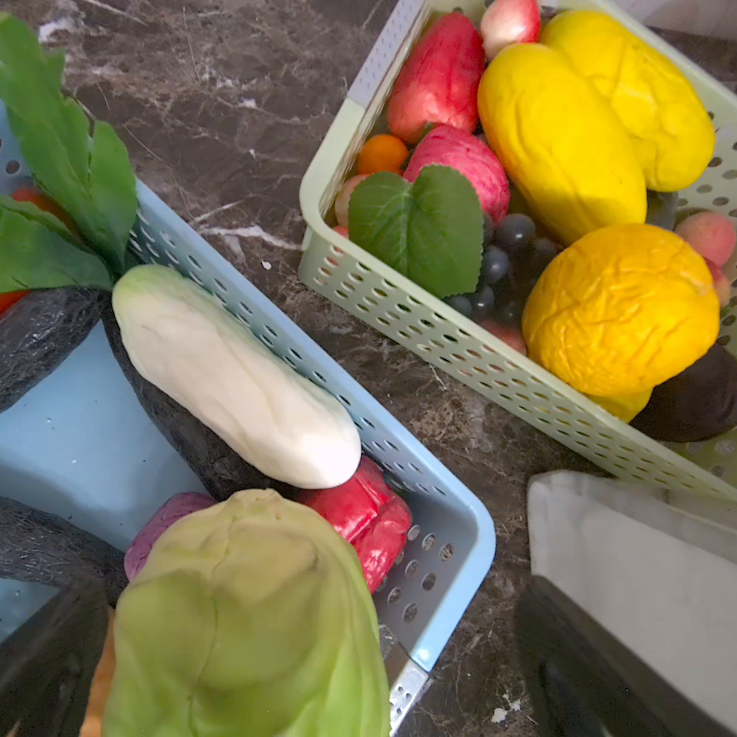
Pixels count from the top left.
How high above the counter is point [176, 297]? 72 millimetres
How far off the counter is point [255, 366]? 77 millimetres
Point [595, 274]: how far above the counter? 113 millimetres
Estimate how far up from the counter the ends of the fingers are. 154 millimetres
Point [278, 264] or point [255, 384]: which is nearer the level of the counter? Point [278, 264]
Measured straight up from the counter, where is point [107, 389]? 0 millimetres
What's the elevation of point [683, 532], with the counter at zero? 83 millimetres
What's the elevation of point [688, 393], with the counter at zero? 69 millimetres
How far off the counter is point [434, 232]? 83 millimetres
